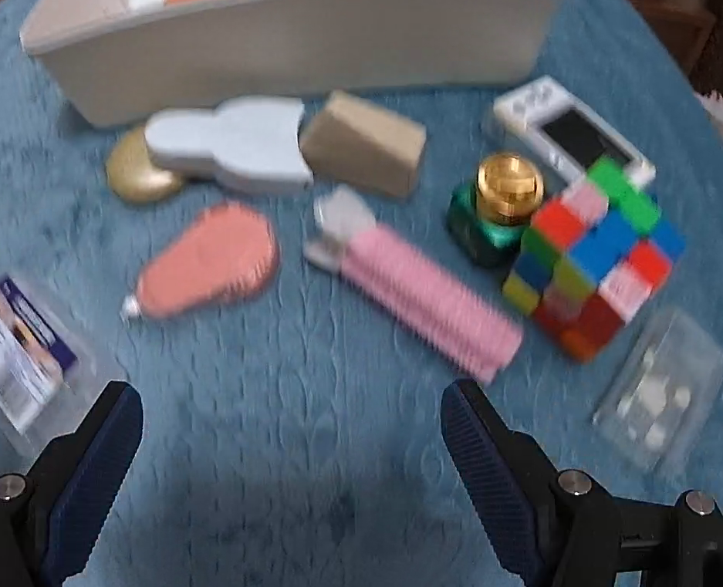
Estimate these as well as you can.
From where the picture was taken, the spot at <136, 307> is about 20 cm away.
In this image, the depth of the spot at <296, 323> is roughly 21 cm.
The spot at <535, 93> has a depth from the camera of 25 cm.
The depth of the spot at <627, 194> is 18 cm.
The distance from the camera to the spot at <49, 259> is 23 cm.
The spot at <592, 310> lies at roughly 17 cm from the camera.
